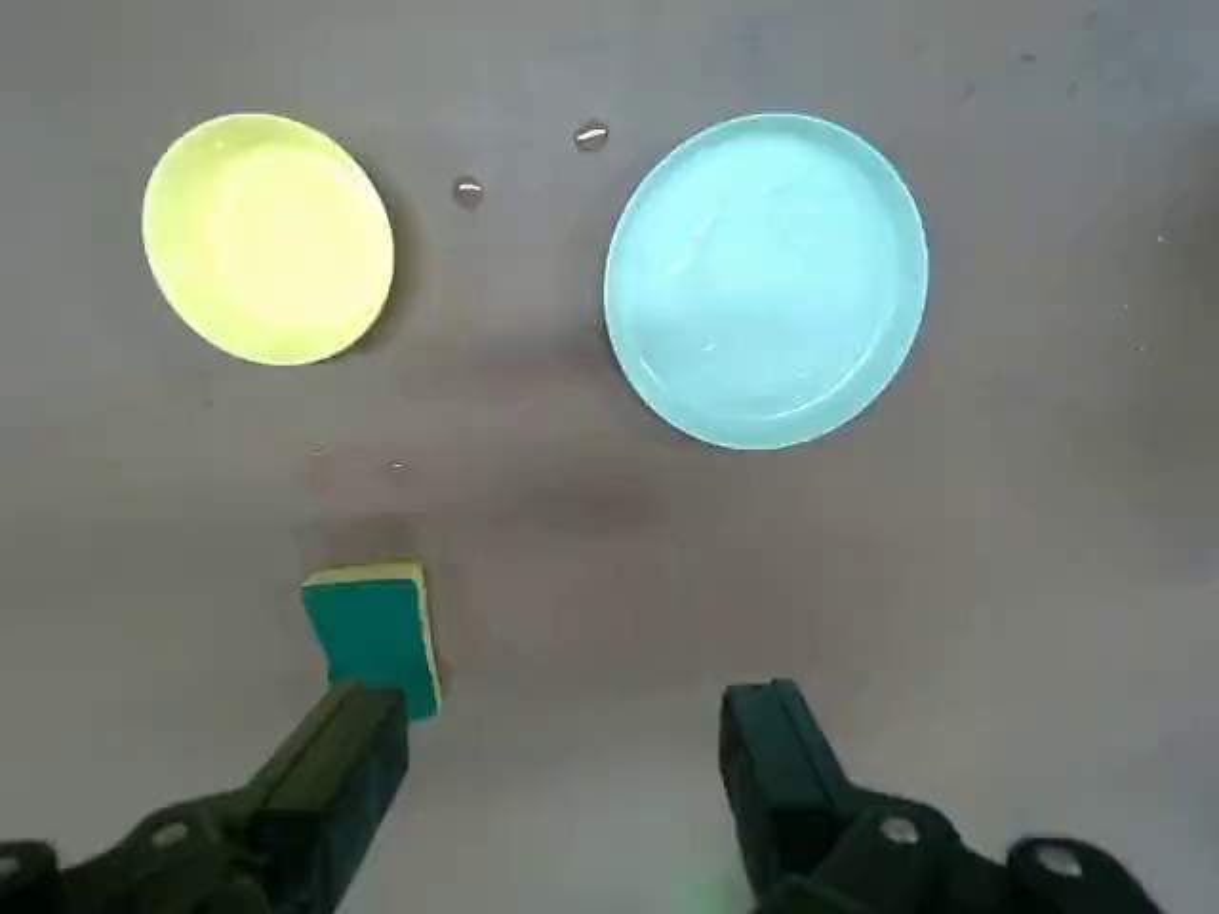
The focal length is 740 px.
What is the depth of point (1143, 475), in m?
0.485
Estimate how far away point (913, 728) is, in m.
0.538
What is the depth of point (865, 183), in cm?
40.6
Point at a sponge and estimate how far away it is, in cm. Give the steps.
Location: (374, 633)
Edge pixels: (325, 653), (431, 637)
Size in pixels = sqrt((431 - 325)^2 + (653 - 637)^2) = 107 px
Physical size: about 6.5 cm
Distance from the camera = focal length * physical size / size in pixels = 740 * 6.5 / 107 = 45.0 cm
